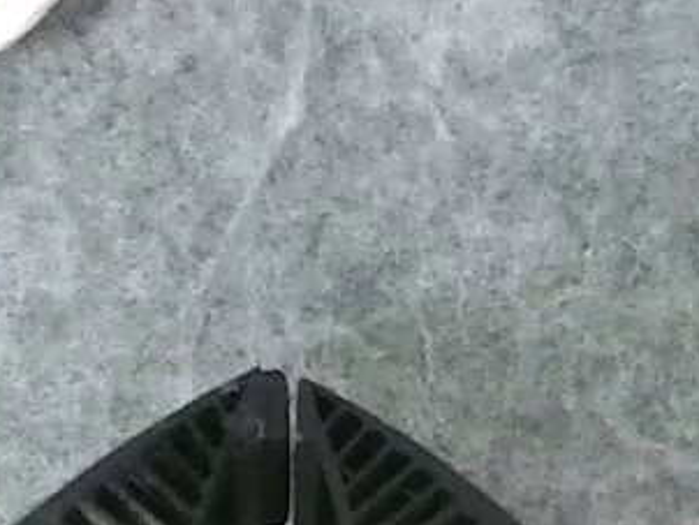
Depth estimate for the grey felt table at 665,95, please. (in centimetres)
14
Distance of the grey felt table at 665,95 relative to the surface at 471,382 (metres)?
0.05
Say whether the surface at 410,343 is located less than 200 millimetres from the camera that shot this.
Yes
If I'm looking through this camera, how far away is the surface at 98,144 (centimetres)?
14
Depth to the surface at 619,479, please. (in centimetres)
14
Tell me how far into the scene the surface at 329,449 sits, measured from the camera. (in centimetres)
11
